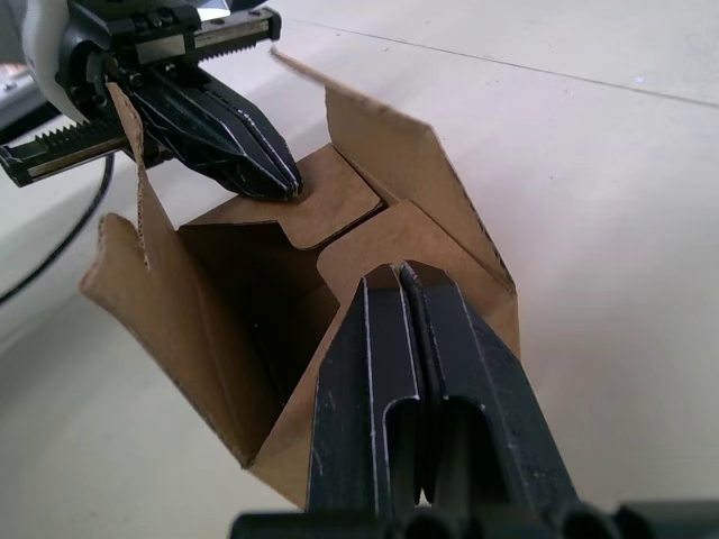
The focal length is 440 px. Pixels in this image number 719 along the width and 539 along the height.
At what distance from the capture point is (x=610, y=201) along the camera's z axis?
189mm

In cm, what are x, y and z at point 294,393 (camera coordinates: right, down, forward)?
(-1.4, 2.9, 9.9)

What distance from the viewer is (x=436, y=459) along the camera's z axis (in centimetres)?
6.4

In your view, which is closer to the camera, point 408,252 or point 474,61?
point 408,252

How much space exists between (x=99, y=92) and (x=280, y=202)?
86mm

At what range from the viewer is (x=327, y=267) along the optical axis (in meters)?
0.124

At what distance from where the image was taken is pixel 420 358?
67 mm

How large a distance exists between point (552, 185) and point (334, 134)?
114 millimetres

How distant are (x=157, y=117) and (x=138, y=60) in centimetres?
2.4

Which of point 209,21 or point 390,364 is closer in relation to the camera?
point 390,364

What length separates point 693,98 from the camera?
0.731 feet

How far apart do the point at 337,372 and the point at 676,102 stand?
25.2 centimetres

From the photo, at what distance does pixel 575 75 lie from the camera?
0.265 m

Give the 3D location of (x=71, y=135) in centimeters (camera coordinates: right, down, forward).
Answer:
(-10.7, -4.9, 16.4)

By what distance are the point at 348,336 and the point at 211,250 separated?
0.346ft

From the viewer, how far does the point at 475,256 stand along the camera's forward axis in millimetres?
109

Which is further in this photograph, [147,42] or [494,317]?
[147,42]

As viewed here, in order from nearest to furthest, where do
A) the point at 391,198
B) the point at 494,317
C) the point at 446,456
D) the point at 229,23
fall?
1. the point at 446,456
2. the point at 494,317
3. the point at 391,198
4. the point at 229,23

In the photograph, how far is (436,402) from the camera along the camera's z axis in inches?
2.40

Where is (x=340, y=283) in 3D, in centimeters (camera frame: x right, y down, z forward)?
(-0.4, 0.5, 11.9)

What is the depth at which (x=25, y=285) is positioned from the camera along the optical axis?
0.941 feet

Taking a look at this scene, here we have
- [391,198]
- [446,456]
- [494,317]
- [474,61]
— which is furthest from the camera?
[474,61]
